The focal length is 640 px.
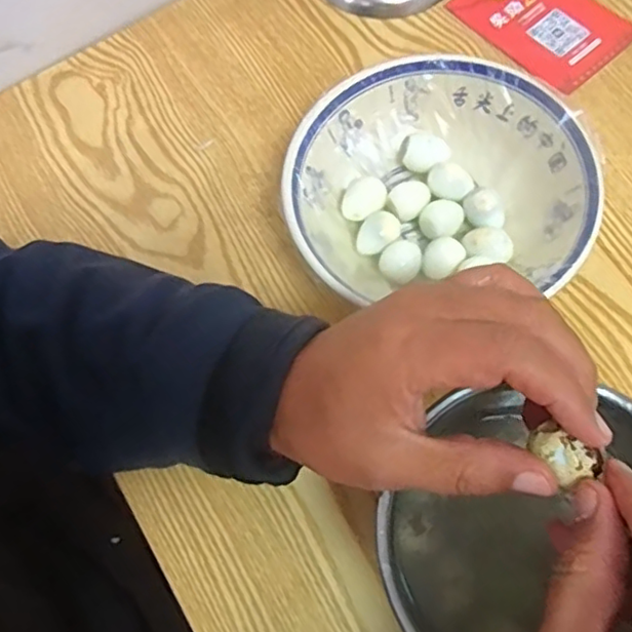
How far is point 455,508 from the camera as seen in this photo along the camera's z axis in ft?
1.05

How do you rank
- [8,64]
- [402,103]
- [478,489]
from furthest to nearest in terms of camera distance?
[8,64] → [402,103] → [478,489]

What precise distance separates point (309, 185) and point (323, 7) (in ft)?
0.59

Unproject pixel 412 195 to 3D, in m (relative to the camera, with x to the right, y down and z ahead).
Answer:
(0.059, -0.073, 0.387)

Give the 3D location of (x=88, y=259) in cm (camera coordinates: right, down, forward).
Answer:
(-12.1, -3.0, 34.0)

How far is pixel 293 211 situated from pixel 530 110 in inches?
6.23

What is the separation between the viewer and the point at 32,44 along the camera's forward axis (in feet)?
1.46

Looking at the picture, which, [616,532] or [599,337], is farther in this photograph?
[599,337]

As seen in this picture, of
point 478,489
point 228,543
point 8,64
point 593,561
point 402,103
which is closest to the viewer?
point 593,561

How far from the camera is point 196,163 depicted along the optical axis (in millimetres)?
436

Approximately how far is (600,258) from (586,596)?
0.805ft

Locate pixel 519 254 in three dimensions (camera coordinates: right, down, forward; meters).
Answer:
(0.121, -0.036, 0.379)

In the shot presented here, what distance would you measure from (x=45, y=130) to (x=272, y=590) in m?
0.34

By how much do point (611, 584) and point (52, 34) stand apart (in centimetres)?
46.9

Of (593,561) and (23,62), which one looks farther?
(23,62)

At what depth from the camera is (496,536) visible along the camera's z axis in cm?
31.8

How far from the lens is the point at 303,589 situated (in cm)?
33.8

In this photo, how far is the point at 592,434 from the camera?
0.22 meters

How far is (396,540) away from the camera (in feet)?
1.02

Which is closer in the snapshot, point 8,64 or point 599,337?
point 599,337

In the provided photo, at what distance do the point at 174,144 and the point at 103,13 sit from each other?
0.11 meters

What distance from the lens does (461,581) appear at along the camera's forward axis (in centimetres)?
31.3

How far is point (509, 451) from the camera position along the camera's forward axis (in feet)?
0.75
